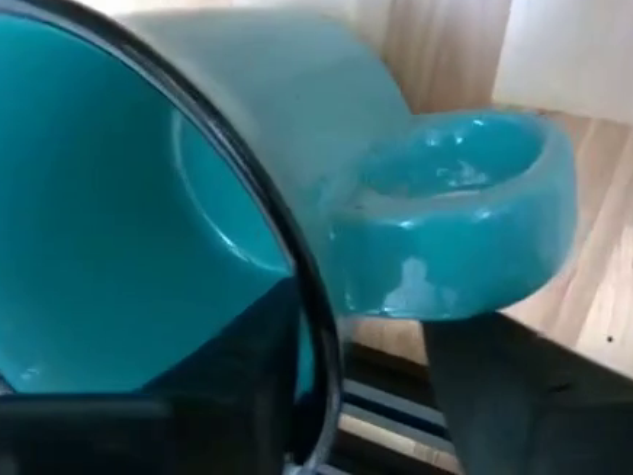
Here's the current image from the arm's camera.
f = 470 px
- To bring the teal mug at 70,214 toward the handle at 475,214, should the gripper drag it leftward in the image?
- no
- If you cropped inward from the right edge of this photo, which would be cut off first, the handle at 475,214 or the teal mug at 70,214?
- the handle
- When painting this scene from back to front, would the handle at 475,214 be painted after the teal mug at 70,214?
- yes
